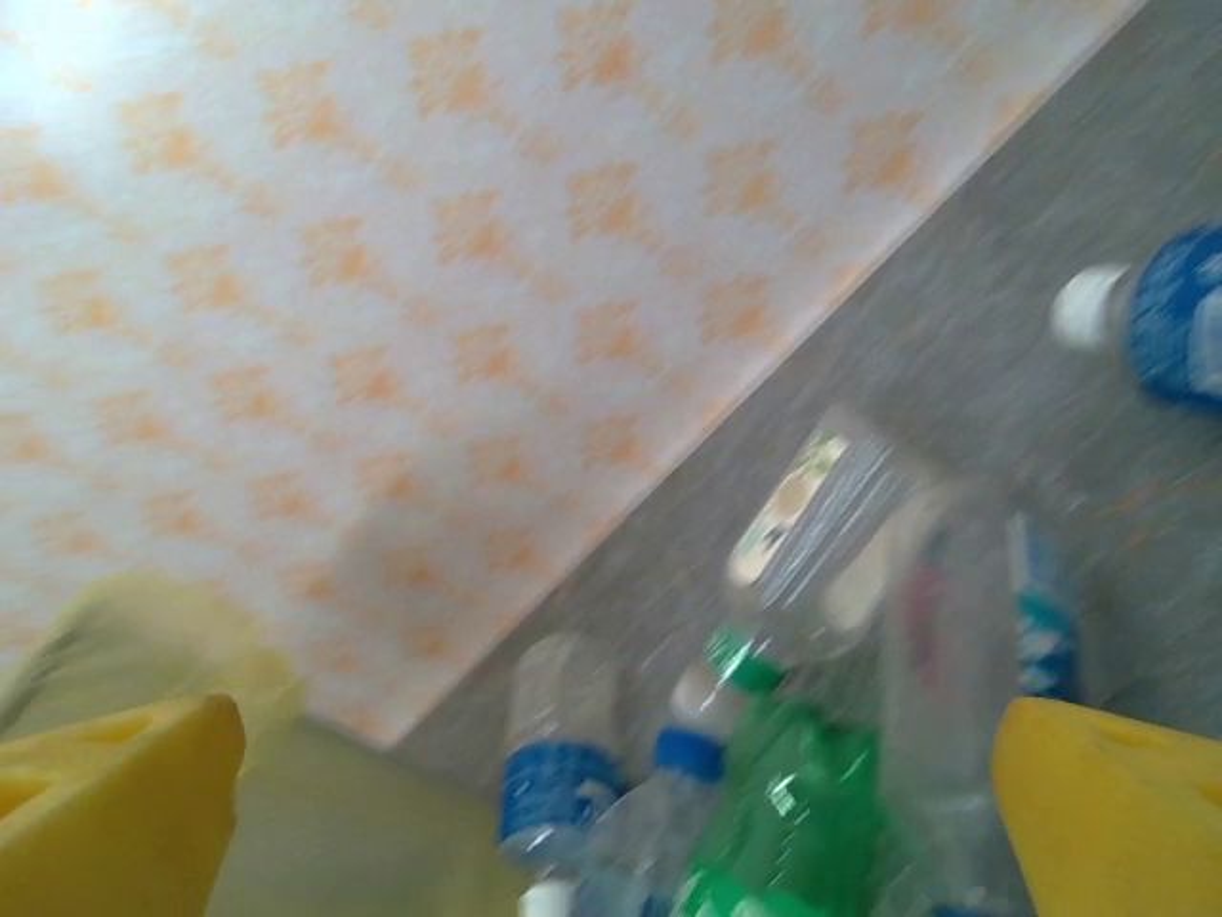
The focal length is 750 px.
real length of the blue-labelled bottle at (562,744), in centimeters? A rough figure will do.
13 cm.
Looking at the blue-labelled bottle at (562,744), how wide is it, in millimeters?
61 mm.
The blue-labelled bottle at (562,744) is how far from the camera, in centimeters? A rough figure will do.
40 cm.
